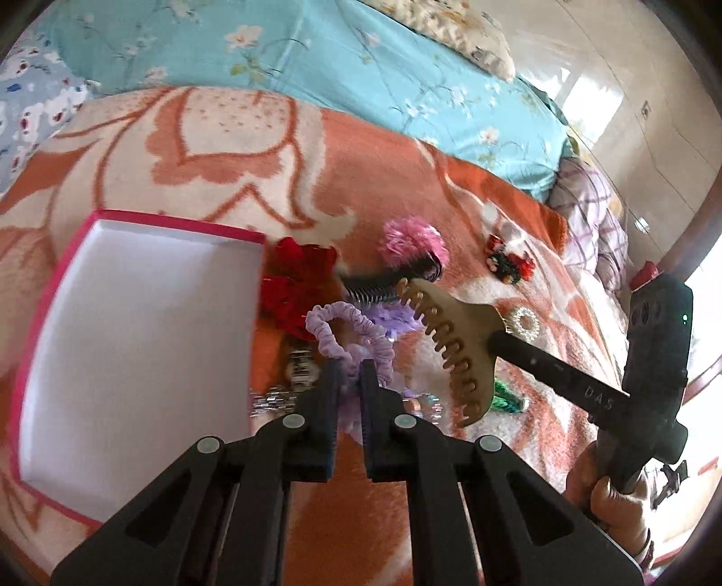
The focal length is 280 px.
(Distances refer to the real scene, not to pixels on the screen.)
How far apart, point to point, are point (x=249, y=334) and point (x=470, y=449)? 20.6 cm.
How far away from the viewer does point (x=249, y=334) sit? 23.3 cm.
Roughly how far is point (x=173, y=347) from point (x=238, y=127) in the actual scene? 36.7 cm.
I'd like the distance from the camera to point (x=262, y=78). 37.2 cm.
